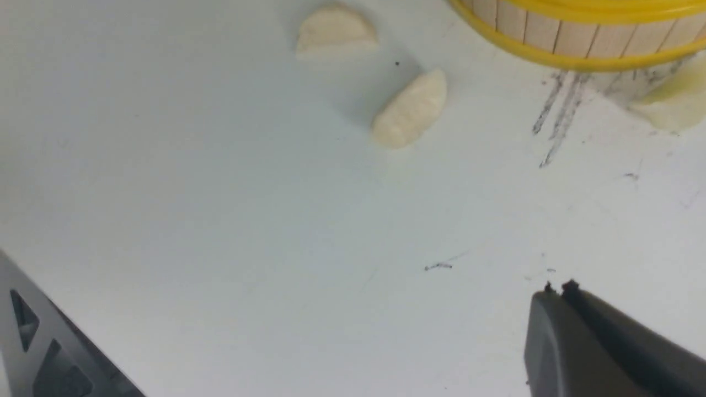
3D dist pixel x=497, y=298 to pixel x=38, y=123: 38.1 cm
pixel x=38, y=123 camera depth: 40.8 cm
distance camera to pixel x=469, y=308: 29.3 cm
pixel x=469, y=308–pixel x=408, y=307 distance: 3.6 cm
